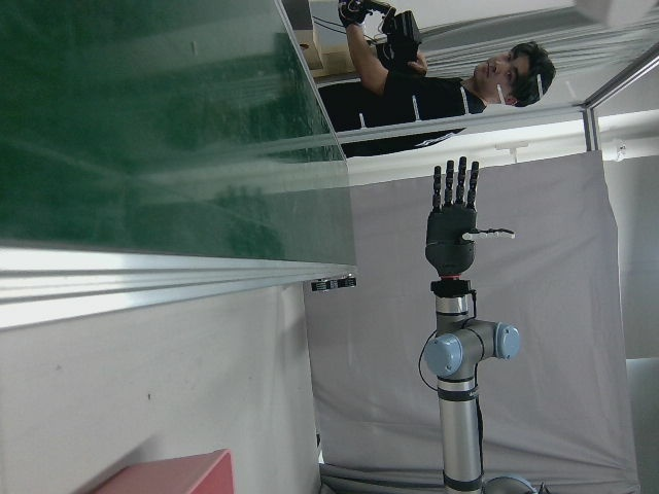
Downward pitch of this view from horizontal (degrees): 7 deg
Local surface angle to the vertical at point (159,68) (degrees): 90 deg
